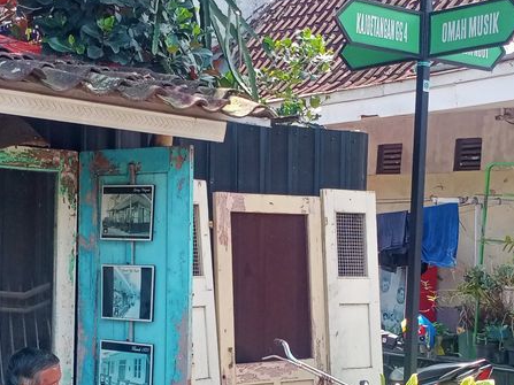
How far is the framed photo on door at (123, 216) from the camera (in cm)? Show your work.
Opposite edges: (127, 184), (127, 240)
True span ≈ 29.6 cm
Apparent span = 240 − 184 = 56 px
Focal length ≈ 1010 px
Distance from the camera = focal length × true span ÷ apparent span = 1010 × 29.6 ÷ 56 = 533.9 cm
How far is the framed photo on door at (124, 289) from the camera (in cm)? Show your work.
Opposite edges: (127, 265), (127, 321)
True span ≈ 30.2 cm
Apparent span = 321 − 265 = 56 px
Distance from the camera = focal length × true span ÷ apparent span = 1010 × 30.2 ÷ 56 = 544.7 cm
